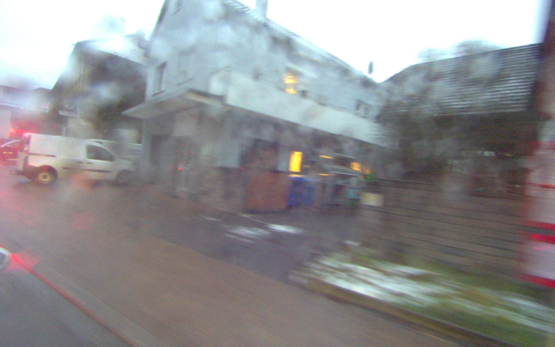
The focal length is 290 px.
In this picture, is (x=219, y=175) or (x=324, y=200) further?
(x=324, y=200)

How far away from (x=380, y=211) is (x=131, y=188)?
32.7ft

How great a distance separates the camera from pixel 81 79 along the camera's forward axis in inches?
809

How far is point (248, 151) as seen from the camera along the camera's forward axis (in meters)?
11.3

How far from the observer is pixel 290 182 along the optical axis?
10.6 m

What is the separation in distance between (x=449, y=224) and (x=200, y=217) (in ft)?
19.1

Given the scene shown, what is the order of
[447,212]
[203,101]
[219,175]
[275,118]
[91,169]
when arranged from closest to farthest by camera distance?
[447,212] < [203,101] < [219,175] < [275,118] < [91,169]

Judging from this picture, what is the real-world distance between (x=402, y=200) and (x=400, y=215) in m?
0.29

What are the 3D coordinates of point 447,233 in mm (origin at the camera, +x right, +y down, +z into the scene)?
(3028, 892, 5103)

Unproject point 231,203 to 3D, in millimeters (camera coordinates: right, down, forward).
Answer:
(-1449, 670, 8808)

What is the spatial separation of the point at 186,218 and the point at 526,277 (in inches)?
273

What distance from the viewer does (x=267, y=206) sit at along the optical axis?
32.0 ft

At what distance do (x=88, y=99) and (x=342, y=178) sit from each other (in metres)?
17.6

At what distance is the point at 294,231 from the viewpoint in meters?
7.09

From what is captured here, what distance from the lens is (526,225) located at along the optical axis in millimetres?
4455

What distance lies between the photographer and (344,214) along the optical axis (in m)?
12.1

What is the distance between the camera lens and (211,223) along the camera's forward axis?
9.07 m

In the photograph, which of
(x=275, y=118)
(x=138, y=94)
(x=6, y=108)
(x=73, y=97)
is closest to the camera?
(x=275, y=118)

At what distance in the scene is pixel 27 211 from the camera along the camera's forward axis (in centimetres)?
636

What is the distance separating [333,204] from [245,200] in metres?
5.28

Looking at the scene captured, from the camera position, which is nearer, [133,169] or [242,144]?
[242,144]

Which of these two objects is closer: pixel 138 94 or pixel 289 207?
pixel 289 207

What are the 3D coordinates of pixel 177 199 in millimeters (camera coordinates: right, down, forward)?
(-3536, 623, 9904)
